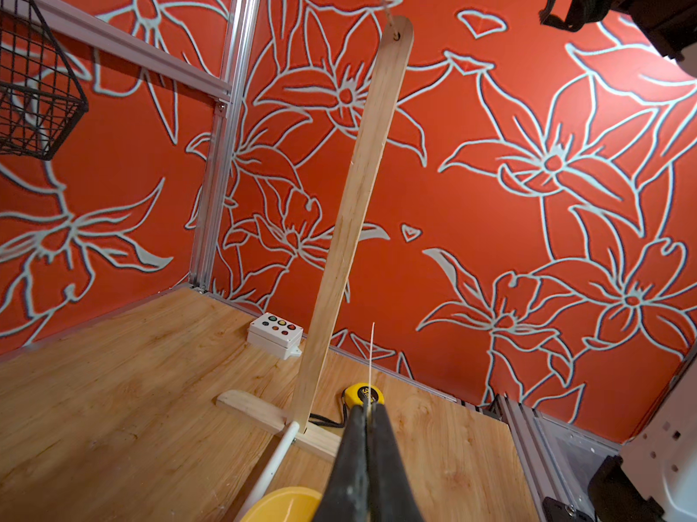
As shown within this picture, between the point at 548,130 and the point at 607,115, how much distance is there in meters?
0.09

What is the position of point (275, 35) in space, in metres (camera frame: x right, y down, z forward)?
(-0.143, -0.423, 0.586)

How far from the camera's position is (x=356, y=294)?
0.66 m

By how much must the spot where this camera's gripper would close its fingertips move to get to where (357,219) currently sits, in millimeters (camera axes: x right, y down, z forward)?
(4, -89, 204)

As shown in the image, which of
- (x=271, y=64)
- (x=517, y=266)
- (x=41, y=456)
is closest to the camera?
(x=41, y=456)

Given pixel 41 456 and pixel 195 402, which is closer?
pixel 41 456

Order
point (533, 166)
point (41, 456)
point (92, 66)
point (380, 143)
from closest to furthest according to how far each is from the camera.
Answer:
point (380, 143) → point (41, 456) → point (92, 66) → point (533, 166)

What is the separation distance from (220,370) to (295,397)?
16.1 cm

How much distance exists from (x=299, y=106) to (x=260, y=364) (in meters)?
0.47

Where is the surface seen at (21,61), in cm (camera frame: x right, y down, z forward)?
(-35.7, -20.5, 34.2)

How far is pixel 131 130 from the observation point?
1.575 ft

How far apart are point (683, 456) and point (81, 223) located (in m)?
0.78

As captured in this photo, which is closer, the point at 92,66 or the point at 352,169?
the point at 352,169

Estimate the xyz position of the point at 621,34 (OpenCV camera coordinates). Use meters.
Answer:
(0.440, -0.343, 0.430)

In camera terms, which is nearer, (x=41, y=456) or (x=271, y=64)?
(x=41, y=456)

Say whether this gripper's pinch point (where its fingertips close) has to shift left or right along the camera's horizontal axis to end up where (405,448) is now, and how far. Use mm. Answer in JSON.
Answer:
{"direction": "right", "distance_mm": 79}

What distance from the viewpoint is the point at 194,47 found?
0.53m

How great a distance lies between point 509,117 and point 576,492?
1.919 feet

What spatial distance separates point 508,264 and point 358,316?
1.083 ft

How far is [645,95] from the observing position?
43.8 centimetres

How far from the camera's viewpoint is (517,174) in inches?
20.34

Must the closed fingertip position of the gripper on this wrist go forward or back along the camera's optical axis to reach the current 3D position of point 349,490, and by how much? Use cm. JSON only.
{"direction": "back", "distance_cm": 3.3}

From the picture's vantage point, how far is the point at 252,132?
64.3 centimetres

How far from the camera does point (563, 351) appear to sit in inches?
22.29

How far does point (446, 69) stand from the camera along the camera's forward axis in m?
0.51

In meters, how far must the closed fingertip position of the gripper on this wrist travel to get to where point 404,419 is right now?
0.44

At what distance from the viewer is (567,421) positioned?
1.956 ft
